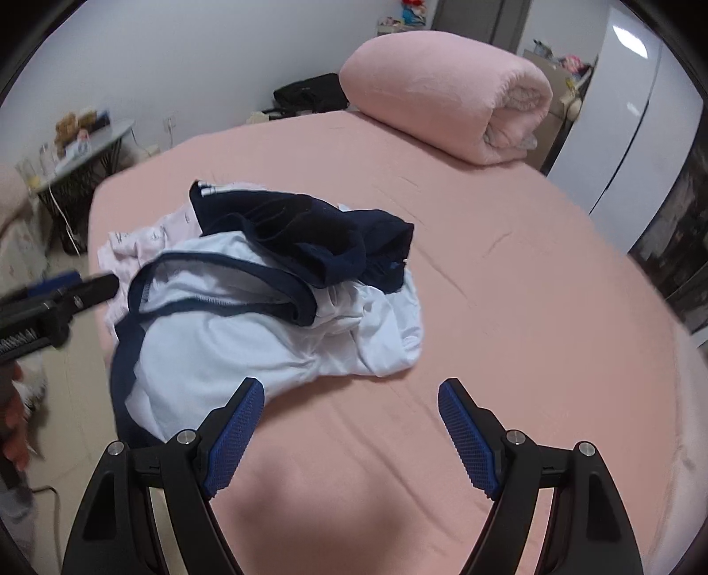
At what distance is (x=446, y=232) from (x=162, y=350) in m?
0.42

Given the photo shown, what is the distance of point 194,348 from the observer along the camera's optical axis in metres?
0.17

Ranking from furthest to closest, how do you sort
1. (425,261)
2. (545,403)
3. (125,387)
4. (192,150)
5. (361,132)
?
1. (361,132)
2. (192,150)
3. (425,261)
4. (545,403)
5. (125,387)

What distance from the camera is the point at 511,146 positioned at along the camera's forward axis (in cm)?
67.5

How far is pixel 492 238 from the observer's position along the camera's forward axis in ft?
1.46

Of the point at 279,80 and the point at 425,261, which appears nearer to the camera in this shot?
the point at 425,261

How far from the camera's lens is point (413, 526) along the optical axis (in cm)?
18.2

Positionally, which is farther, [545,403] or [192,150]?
[192,150]

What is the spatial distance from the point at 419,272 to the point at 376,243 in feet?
0.37

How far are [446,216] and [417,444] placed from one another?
15.11 inches

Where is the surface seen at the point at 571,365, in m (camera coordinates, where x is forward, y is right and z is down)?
(0.306, 0.314, 0.077)

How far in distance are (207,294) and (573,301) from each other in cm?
54.8

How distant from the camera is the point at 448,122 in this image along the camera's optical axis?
21.40 inches

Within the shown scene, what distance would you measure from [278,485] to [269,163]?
0.54m

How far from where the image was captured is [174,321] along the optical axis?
17.1cm

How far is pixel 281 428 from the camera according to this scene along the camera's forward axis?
0.719 feet

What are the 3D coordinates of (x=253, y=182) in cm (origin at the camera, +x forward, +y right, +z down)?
(43.1, -17.8, -22.8)

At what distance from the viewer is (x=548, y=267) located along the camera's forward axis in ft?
1.42

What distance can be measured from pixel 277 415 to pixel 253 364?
7.4cm

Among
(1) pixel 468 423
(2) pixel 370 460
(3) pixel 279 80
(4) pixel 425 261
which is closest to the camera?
(1) pixel 468 423

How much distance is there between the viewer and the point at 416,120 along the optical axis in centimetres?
60.5

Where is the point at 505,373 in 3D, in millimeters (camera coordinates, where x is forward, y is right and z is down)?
(286, 176, 72)
